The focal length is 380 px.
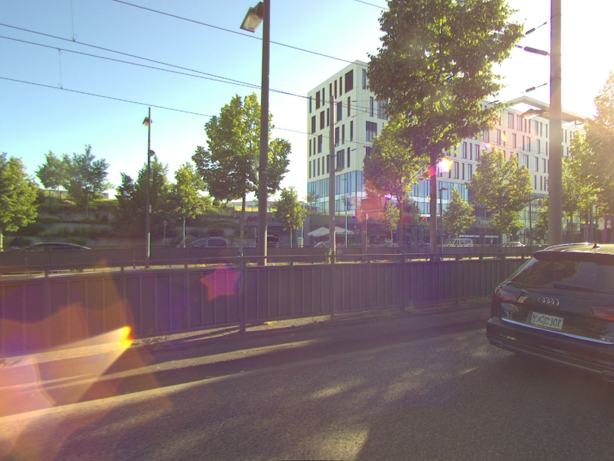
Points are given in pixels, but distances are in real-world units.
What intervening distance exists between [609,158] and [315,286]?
44.9ft

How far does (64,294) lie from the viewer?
4.03 metres

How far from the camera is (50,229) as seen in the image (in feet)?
118

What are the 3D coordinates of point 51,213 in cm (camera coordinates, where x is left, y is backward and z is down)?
(2512, -3780, -157)

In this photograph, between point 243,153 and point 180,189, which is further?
point 180,189

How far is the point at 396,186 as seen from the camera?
70.4 feet

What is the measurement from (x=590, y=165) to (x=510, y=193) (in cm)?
1460

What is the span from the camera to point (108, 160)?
135ft

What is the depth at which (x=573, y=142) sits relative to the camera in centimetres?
1327

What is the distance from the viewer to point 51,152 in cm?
4820

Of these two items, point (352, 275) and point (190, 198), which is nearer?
point (352, 275)

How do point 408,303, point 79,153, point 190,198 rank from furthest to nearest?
1. point 79,153
2. point 190,198
3. point 408,303

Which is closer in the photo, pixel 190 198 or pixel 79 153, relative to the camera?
pixel 190 198

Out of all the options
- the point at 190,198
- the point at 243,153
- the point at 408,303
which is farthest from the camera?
the point at 190,198

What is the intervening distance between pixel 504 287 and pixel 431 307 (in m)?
3.46

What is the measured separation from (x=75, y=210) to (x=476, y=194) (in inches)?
1563

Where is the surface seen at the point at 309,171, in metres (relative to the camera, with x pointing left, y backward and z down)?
(-0.56, -62.17, -9.22)

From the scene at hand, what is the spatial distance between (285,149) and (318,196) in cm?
4223

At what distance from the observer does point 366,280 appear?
6.05 meters

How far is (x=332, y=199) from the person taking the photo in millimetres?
19917

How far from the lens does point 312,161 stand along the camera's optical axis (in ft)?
203

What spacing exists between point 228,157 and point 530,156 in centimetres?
7527

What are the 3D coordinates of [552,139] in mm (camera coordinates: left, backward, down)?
(-6696, -10169, -2382)
